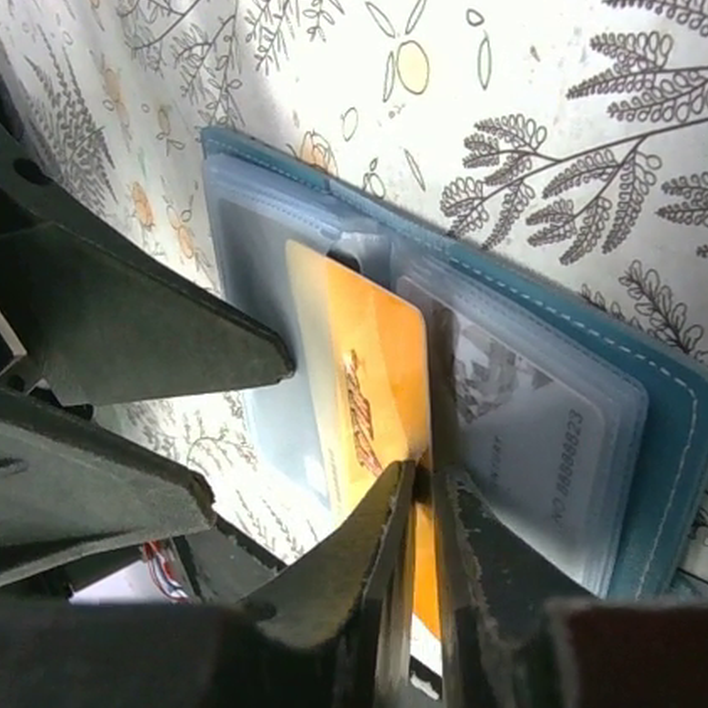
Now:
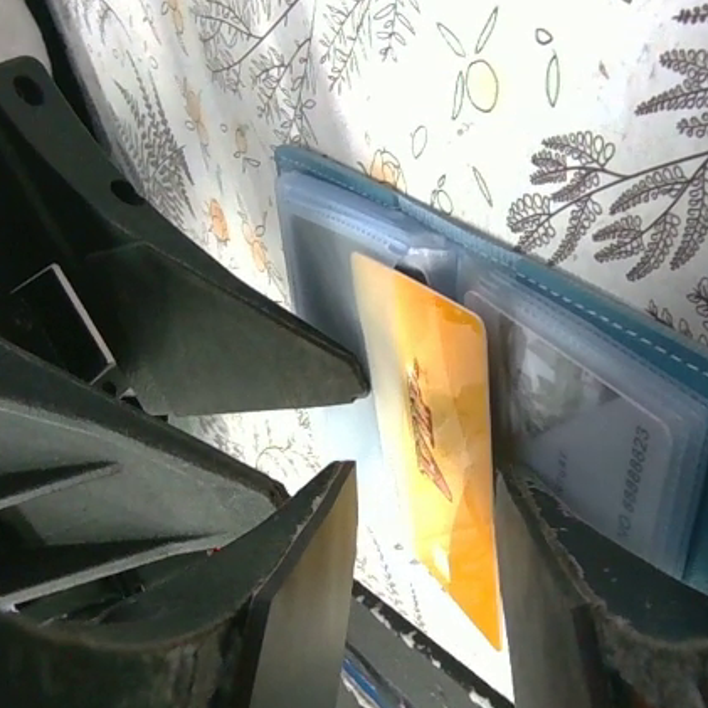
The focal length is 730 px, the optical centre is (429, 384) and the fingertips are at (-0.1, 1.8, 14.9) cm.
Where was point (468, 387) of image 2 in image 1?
[406, 376]
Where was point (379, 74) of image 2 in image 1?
[307, 54]
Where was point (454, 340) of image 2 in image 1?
[391, 328]
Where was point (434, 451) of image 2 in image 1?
[373, 443]
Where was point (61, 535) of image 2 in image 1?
out of view
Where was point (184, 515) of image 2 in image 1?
[98, 512]
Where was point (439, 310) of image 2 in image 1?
[374, 297]
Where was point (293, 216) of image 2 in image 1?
[221, 200]
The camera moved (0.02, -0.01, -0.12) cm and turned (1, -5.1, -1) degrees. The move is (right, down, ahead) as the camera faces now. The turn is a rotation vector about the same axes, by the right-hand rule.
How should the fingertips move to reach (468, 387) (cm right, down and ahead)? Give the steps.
In image 1: (406, 376)
Lens distortion: small
Corrected for the turn = (406, 376) rotated by (-1, 5.1, 1) degrees = (471, 389)
Parallax in x = 471 - 468 = 3 px, too small to triangulate
Depth by eye: about 14.7 cm
Right of the camera = (x - centre x) * depth / focal length = (468 - 429) * 14.7 / 730 = 0.8 cm
Down from the camera = (y - centre y) * depth / focal length = (387 - 384) * 14.7 / 730 = 0.1 cm
Offset = (right, down, depth) - fingertips = (0.8, 0.1, 14.7) - (-0.1, 1.8, 14.9) = (0.9, -1.7, -0.2) cm
If I closed now, would that point be between the fingertips? maybe
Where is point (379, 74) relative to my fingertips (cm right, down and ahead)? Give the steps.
In image 1: (307, 54)
Lens distortion: small
Corrected for the turn = (307, 54) rotated by (-1, 5.1, 1) degrees = (379, 71)
Parallax in y = 71 - 74 = -3 px, too small to triangulate
Depth by eye: about 15.8 cm
Right of the camera = (x - centre x) * depth / focal length = (379 - 429) * 15.8 / 730 = -1.1 cm
Down from the camera = (y - centre y) * depth / focal length = (74 - 384) * 15.8 / 730 = -6.7 cm
Offset = (right, down, depth) - fingertips = (-1.1, -6.7, 15.8) - (-0.1, 1.8, 14.9) = (-1.0, -8.5, 0.9) cm
If I closed now, would that point be between the fingertips? no
